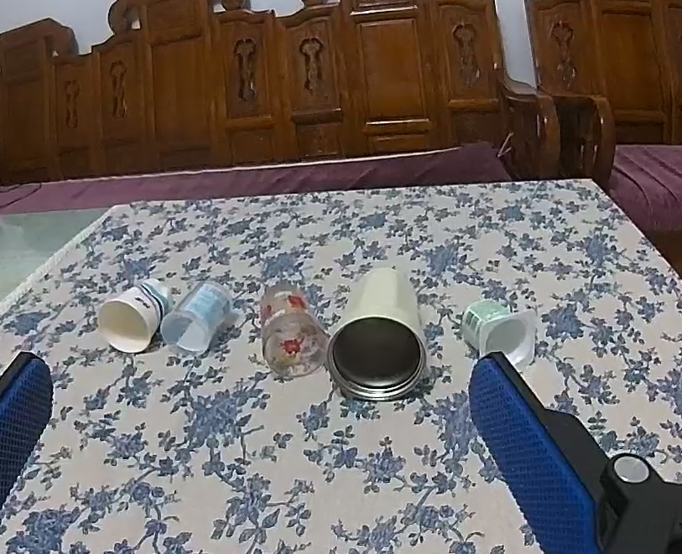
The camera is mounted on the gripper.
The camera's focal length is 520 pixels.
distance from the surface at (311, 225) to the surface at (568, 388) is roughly 0.52 metres
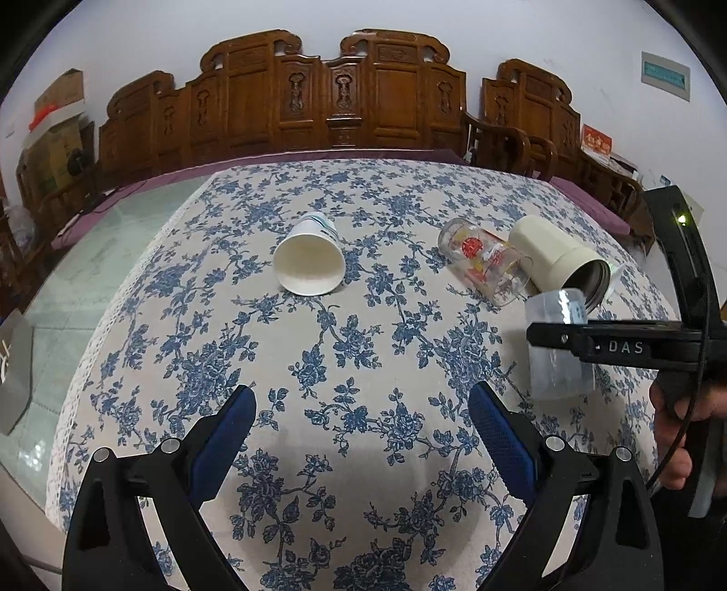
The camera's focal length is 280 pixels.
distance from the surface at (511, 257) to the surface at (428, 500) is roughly 0.23 metres
